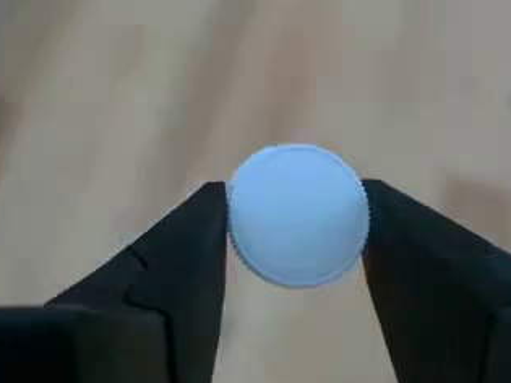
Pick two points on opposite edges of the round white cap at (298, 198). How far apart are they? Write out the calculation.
True size ≈ 2.6 cm
Edge pixels: (298, 145), (298, 288)
Size in the image = 288 - 145 = 143 px
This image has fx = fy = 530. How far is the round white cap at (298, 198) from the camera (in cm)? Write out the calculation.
Depth = focal length · true size / size in the image = 530 · 2.6 / 143 = 9.6 cm
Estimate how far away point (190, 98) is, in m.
0.343
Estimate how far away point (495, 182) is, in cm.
30.0
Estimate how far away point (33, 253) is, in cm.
31.5
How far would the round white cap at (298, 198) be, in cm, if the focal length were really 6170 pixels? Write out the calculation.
Depth = focal length · true size / size in the image = 6170 · 2.6 / 143 = 112.2 cm
